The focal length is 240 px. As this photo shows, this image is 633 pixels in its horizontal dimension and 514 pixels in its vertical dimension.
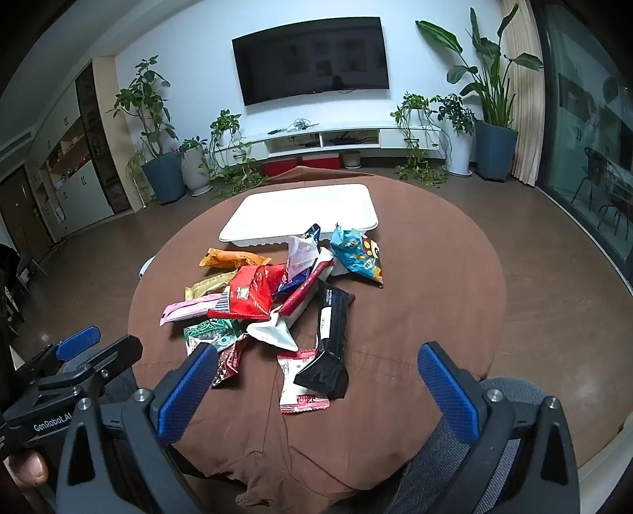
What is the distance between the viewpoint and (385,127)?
1678mm

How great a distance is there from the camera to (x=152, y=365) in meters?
0.247

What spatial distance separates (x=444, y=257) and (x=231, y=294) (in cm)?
30.6

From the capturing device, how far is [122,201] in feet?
7.531

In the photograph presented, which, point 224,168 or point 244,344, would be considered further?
point 224,168

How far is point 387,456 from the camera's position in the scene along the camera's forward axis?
155 millimetres

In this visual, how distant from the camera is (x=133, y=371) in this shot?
239 mm

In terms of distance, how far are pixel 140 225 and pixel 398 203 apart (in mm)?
2585

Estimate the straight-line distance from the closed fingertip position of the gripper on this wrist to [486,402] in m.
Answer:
0.091

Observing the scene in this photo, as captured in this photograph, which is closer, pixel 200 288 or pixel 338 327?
pixel 338 327

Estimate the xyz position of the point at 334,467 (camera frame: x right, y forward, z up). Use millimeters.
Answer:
(15, 154, -161)

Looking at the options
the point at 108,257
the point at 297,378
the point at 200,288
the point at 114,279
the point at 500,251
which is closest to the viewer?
the point at 297,378

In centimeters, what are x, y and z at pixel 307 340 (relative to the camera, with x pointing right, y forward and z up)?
(-1.0, 26.3, -7.3)

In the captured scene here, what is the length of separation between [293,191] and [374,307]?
35.4 centimetres

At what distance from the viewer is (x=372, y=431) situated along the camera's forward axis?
17.5 cm

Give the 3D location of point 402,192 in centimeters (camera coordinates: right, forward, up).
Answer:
(20.5, 53.0, 19.6)

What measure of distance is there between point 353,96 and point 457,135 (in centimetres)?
98.7

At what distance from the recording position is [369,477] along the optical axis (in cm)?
14.3

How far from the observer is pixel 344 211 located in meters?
0.476

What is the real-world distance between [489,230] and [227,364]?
1.559 metres

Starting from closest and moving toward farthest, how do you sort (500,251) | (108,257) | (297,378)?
1. (297,378)
2. (500,251)
3. (108,257)

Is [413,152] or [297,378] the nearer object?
[297,378]

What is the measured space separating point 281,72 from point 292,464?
250.7cm

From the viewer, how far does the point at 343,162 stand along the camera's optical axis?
2092mm

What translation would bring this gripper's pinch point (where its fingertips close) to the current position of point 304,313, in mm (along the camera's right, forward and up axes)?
(-16, 165, -11)

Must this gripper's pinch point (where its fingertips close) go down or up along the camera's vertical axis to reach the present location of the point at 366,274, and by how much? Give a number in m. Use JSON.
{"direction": "up", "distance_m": 0.036}

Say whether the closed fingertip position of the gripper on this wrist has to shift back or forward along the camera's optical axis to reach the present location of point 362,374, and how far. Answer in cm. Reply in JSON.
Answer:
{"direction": "forward", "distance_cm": 9.2}
